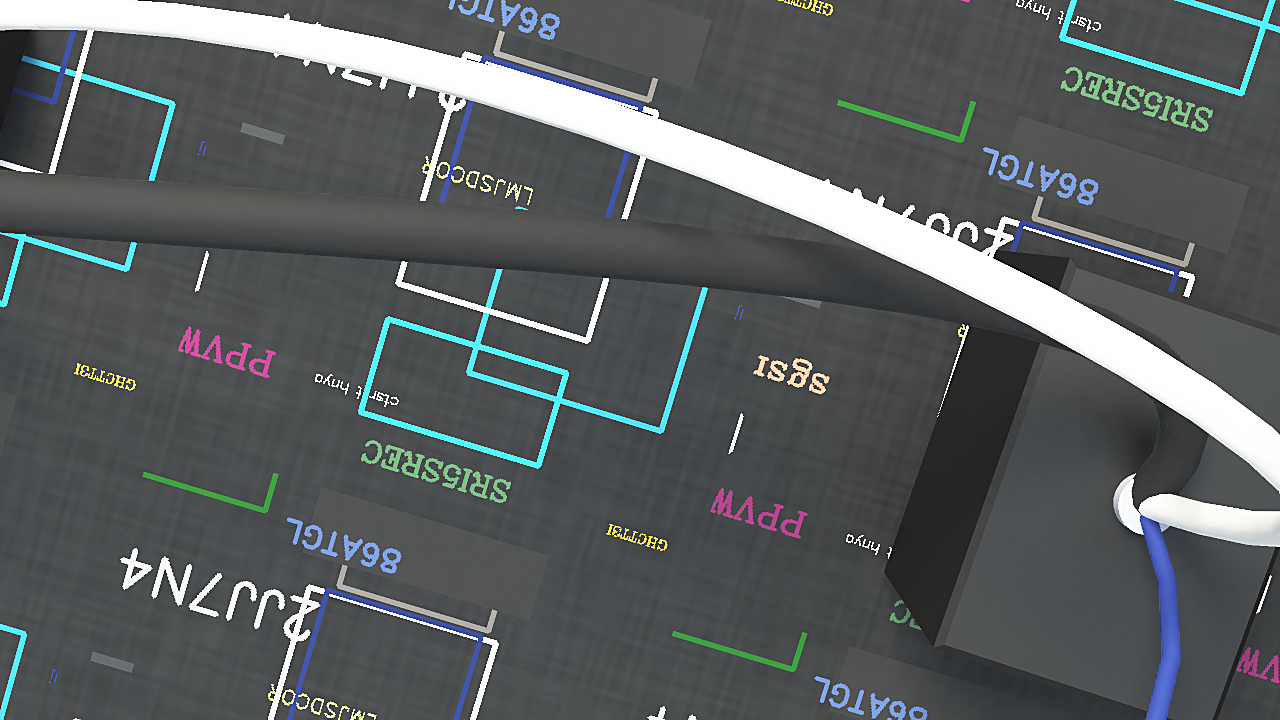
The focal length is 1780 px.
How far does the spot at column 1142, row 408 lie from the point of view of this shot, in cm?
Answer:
roughly 45.5 cm
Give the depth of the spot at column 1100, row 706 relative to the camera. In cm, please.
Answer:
roughly 56.5 cm
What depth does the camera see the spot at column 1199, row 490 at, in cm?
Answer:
roughly 45.7 cm
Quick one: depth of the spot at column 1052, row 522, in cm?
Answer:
roughly 45.8 cm
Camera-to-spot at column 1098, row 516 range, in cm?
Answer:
roughly 45.8 cm
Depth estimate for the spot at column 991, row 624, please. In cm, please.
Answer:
roughly 46.0 cm
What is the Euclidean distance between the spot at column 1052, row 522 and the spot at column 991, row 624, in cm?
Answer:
roughly 3.1 cm
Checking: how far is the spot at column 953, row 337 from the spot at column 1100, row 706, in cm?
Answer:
roughly 12.7 cm
